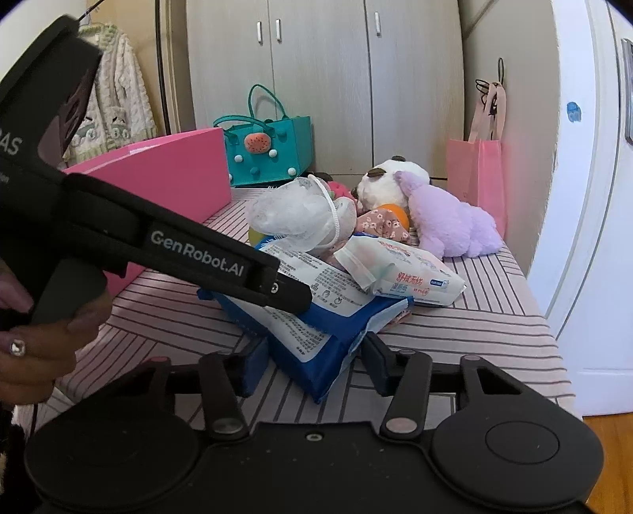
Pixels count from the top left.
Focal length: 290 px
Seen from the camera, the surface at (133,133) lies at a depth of 1.002 metres.
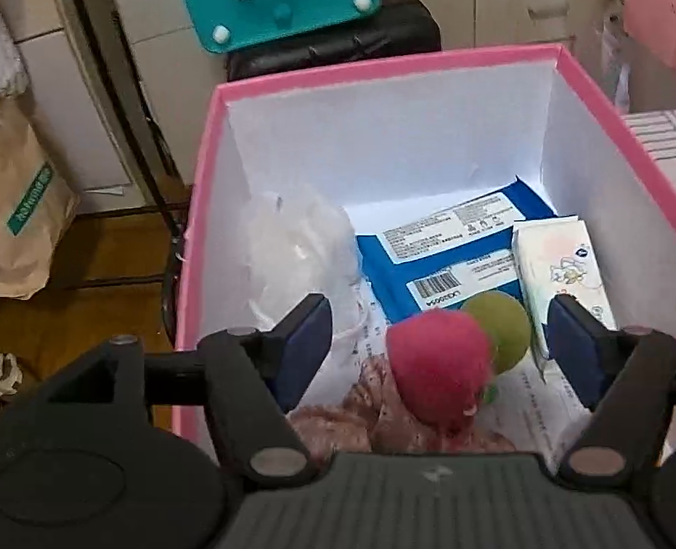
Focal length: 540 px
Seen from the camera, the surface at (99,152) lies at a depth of 1.222 metres.
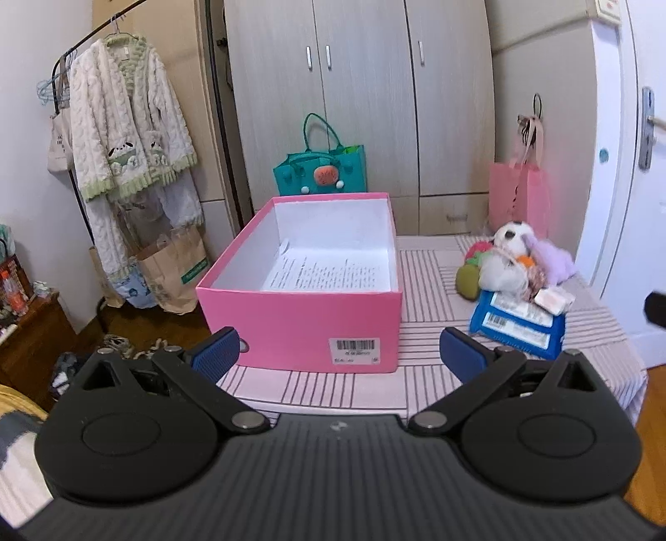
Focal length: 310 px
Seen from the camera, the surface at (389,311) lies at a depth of 0.271 metres.
